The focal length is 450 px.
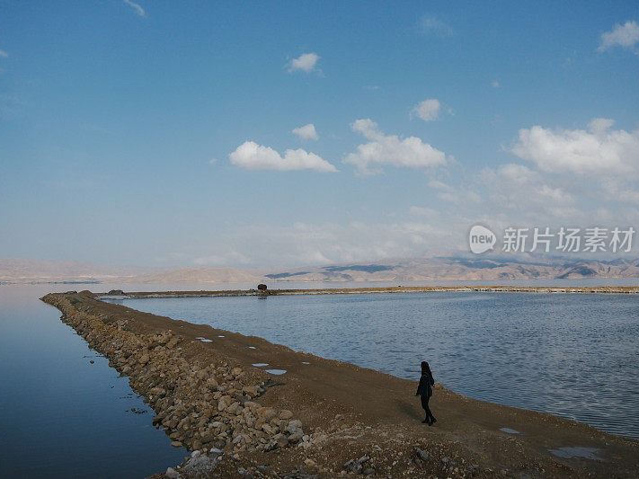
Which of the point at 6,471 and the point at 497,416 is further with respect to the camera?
the point at 497,416

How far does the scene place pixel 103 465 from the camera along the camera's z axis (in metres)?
13.9

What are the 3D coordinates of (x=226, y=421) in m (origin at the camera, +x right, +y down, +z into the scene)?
(-3.39, 6.66, 16.24)

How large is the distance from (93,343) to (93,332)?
369cm

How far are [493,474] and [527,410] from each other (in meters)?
7.56

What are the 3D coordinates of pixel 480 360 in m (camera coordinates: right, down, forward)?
(10.61, 8.06, 29.78)

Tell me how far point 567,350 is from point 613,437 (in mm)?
21970

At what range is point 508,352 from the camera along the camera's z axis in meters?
32.9

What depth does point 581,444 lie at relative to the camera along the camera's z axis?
43.5ft

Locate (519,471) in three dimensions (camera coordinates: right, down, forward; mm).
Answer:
(4962, 5764, 11191)

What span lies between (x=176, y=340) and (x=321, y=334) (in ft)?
58.1

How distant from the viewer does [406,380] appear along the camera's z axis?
72.7ft

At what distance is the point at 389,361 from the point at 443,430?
15971 millimetres

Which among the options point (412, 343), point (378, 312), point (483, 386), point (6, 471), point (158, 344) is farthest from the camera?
point (378, 312)

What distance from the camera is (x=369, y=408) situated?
16102 millimetres

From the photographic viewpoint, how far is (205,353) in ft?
82.5

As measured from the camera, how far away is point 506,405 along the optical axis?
1855 centimetres

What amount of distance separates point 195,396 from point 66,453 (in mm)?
5290

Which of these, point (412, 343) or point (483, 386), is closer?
point (483, 386)

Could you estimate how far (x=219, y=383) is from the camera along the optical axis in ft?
64.7

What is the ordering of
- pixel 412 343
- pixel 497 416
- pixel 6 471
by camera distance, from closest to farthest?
pixel 6 471 < pixel 497 416 < pixel 412 343

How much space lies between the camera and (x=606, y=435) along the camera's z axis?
47.2 ft

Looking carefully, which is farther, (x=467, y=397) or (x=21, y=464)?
(x=467, y=397)
